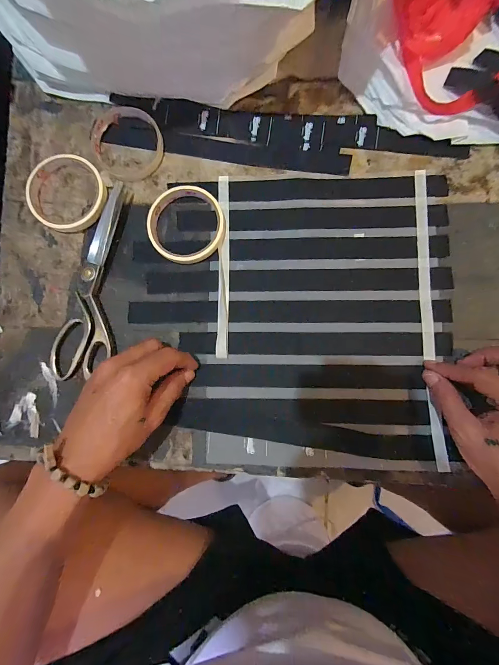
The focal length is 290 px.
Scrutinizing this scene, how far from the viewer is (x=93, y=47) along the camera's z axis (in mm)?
313

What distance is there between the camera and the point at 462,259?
32.5 cm

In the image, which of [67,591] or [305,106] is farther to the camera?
[305,106]

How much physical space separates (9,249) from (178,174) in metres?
0.220

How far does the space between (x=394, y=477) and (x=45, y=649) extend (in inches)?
14.24

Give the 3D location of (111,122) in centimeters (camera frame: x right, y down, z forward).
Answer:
(-16.7, -25.3, 35.3)

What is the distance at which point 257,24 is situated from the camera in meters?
0.302

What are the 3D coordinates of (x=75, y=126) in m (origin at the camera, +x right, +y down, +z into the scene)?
(-0.213, -0.252, 0.359)

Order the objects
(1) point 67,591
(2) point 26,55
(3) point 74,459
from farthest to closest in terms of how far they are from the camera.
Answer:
(2) point 26,55
(1) point 67,591
(3) point 74,459

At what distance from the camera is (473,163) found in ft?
1.089

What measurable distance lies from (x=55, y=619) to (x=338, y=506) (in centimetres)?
56.0

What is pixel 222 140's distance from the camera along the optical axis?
0.353m

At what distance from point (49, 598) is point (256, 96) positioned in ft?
1.775

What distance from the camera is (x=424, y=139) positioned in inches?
13.10

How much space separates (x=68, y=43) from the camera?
31.4 centimetres

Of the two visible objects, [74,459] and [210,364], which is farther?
[210,364]

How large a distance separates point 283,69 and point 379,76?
11.5 cm

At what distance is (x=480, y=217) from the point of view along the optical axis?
0.326 meters

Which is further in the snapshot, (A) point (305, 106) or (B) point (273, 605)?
(A) point (305, 106)

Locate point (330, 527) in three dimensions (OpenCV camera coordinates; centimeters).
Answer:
(18.2, 43.7, 65.5)

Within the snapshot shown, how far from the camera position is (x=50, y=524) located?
221 millimetres

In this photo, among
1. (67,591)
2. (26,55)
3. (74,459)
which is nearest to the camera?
(74,459)

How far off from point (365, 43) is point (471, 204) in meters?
0.212
